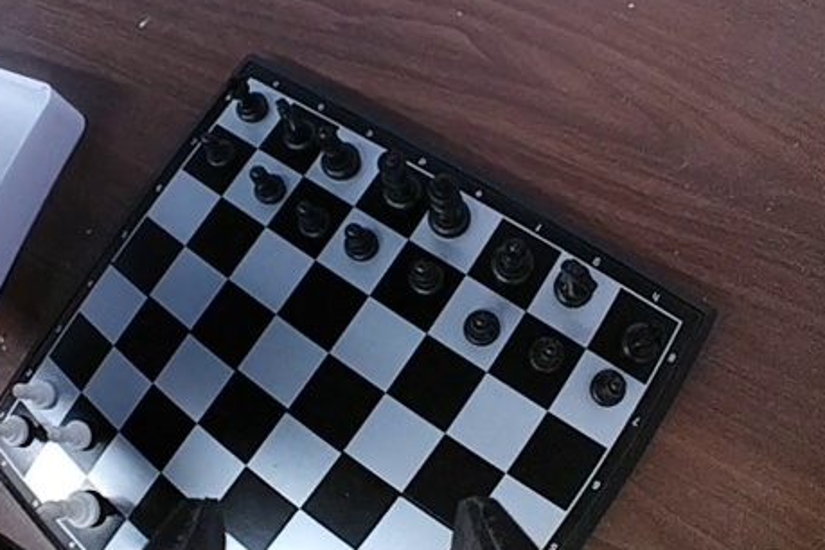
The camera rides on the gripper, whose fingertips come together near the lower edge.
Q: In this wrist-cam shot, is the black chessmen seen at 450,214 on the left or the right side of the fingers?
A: Easy: right.
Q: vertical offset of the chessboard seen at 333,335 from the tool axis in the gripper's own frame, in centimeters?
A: The up/down offset of the chessboard seen at 333,335 from the tool axis, in the gripper frame, is 7.5 centimeters down.
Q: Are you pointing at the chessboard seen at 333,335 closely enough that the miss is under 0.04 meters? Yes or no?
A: No
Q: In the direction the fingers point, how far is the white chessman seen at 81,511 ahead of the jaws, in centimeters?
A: 11.4 centimeters forward.
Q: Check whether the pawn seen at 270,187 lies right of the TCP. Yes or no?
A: No
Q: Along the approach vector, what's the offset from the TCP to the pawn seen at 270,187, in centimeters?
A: 21.7 centimeters forward.
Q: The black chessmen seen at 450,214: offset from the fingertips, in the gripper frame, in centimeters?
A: Move 5.2 centimeters right, 2.5 centimeters down and 18.3 centimeters forward.
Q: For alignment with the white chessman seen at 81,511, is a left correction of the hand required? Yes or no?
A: Yes
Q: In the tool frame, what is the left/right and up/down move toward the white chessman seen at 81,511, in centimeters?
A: The in-plane displacement from the gripper axis to the white chessman seen at 81,511 amounts to 12.4 centimeters left and 15.5 centimeters down.
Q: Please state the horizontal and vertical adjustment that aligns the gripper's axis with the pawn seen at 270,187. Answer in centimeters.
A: To center the pawn seen at 270,187 on the tool axis, the gripper moves 3.1 centimeters left and 2.5 centimeters down.
